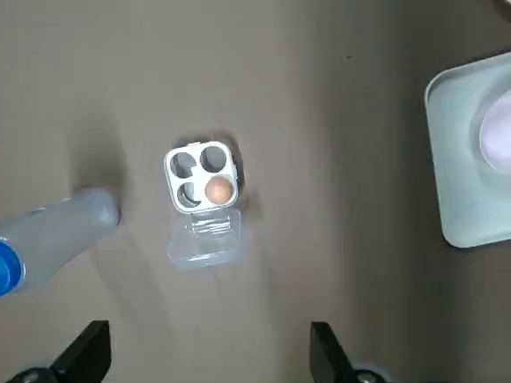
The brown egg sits 35.2 cm from the gripper's fingertips.
